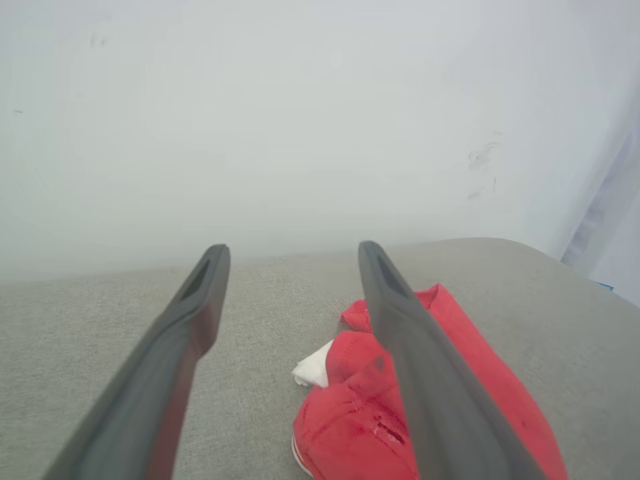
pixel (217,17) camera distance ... 44 centimeters
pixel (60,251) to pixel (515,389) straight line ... 62 centimeters
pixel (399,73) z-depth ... 58 centimeters
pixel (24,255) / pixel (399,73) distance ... 70 centimeters
